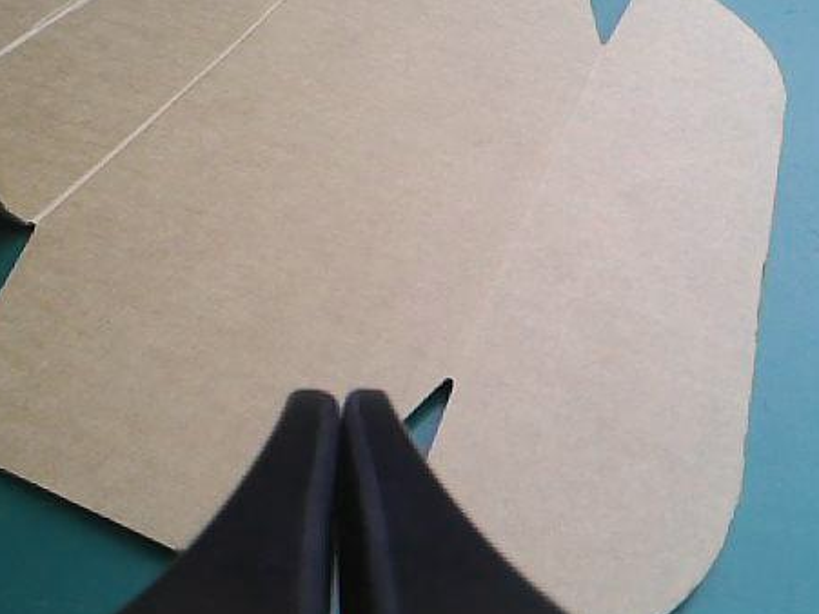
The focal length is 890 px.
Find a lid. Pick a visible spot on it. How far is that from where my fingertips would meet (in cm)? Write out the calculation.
Where the fingertips would meet: pixel (338, 453), depth ≈ 12.2 cm
Lid: pixel (296, 188), depth ≈ 40.8 cm
Forward = object depth - fingertip depth = 40.8 - 12.2 = 28.6 cm
Right of the fingertips ≈ -1.6 cm
Down from the fingertips ≈ -4.6 cm
Straight-line distance = √(forward² + right² + down²) = √(28.6² + (-1.6)² + (-4.6)²) = 29.0 cm
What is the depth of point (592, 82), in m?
0.492
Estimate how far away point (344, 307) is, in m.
0.355
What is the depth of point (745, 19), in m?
0.558
